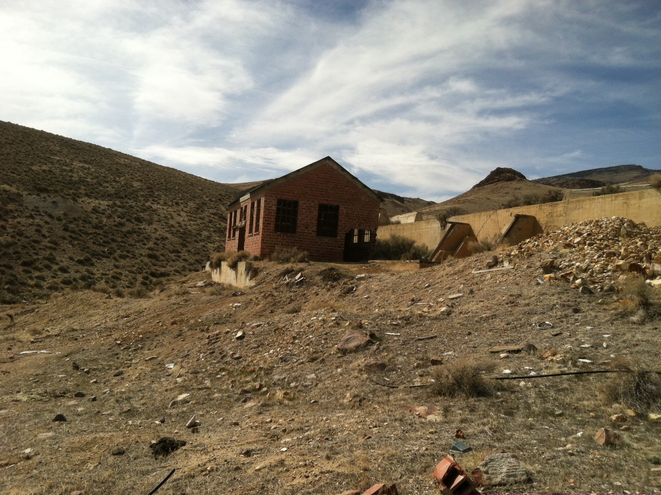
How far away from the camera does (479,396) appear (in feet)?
18.6

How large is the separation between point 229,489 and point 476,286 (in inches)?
291

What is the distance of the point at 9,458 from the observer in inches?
238

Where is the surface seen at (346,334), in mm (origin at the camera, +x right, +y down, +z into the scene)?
(269, 1474, 8477)

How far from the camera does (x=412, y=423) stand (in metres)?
5.25

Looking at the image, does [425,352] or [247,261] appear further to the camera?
[247,261]

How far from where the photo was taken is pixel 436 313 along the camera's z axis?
9306 millimetres

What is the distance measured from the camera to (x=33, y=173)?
42.0 metres

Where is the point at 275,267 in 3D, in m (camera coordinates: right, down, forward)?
(-1.89, 0.68, 17.23)

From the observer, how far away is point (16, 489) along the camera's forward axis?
507cm

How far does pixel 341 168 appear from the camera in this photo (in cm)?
2044

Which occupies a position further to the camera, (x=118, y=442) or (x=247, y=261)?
(x=247, y=261)

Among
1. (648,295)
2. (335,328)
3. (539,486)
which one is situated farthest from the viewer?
(335,328)

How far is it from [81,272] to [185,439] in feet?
94.1

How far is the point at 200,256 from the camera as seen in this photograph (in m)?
39.8

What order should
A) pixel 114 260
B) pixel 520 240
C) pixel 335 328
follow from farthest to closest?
pixel 114 260 > pixel 520 240 > pixel 335 328

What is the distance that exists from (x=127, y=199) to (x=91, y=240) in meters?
10.6

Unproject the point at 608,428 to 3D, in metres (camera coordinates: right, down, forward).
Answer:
(2.51, 1.64, 4.52)

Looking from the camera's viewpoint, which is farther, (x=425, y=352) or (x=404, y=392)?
(x=425, y=352)

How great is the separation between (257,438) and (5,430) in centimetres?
421

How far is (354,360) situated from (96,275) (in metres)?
28.2

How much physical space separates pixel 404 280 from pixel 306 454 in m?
8.36

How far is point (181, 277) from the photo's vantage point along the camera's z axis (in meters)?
29.4
